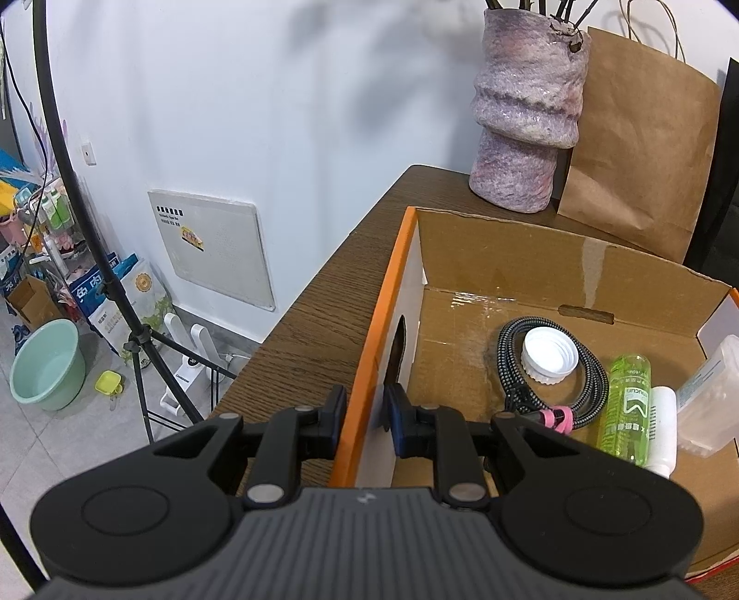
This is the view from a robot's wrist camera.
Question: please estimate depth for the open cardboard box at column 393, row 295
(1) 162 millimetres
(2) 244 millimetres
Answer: (1) 162 millimetres

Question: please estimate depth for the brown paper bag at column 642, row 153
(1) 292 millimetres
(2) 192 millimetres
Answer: (1) 292 millimetres

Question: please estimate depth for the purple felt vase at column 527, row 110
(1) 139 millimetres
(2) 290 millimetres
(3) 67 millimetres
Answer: (2) 290 millimetres

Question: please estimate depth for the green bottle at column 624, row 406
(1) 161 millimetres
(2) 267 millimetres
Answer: (1) 161 millimetres

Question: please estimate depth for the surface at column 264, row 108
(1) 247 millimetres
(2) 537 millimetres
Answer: (2) 537 millimetres

